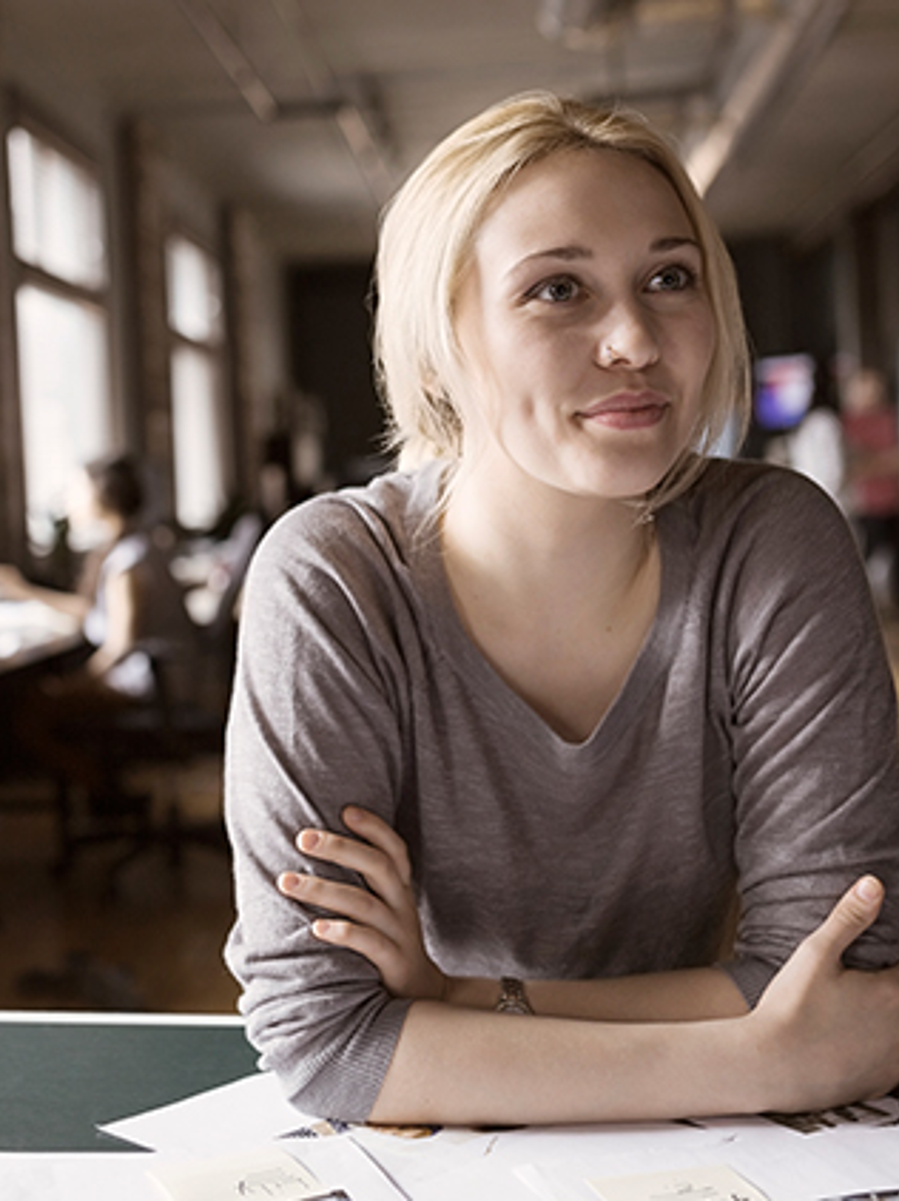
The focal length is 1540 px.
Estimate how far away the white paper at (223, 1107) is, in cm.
97.2
